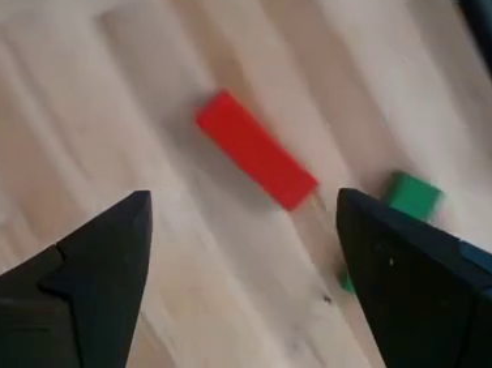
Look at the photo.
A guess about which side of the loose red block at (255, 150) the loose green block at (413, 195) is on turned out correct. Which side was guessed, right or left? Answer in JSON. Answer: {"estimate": "right"}
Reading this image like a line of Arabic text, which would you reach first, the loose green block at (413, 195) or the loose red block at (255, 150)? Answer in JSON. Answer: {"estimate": "the loose green block"}
